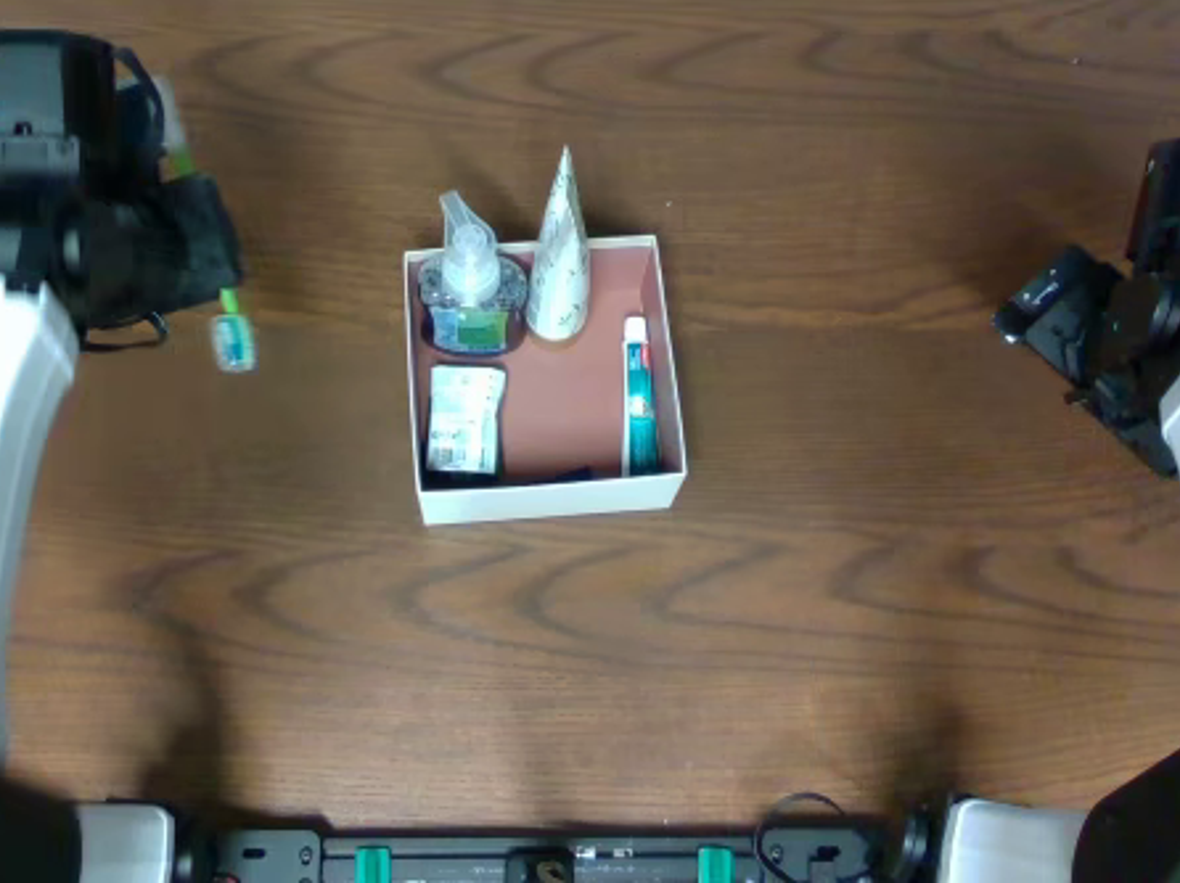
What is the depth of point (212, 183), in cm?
65.3
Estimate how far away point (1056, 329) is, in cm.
71.4
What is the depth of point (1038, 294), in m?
0.737
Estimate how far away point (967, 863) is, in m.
0.653
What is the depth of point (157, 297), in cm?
65.6
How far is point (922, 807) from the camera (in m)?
0.733
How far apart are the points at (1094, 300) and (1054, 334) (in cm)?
2.9
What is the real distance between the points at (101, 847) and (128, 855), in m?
0.044
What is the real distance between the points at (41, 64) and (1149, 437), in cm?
62.8
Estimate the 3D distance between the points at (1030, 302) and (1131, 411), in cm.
8.6
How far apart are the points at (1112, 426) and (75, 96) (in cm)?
59.9
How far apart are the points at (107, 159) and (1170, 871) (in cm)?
52.6
